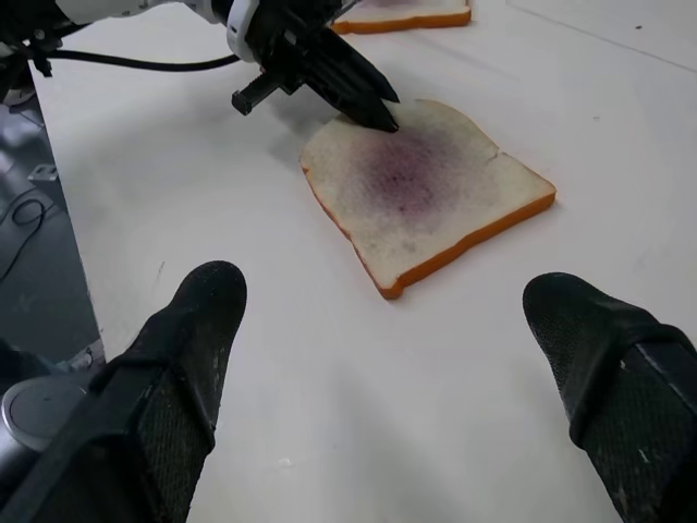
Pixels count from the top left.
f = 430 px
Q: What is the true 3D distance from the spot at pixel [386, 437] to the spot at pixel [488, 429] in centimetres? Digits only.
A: 4.2
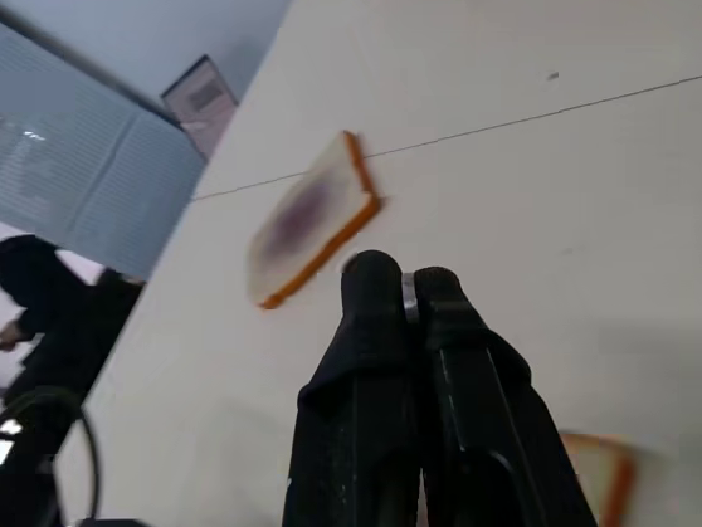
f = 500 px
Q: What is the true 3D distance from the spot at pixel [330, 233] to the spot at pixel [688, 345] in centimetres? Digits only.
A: 22.0
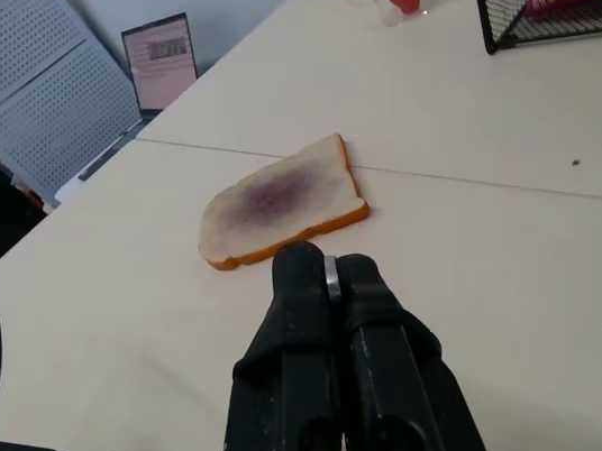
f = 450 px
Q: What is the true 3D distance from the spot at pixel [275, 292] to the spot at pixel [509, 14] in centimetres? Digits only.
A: 41.3
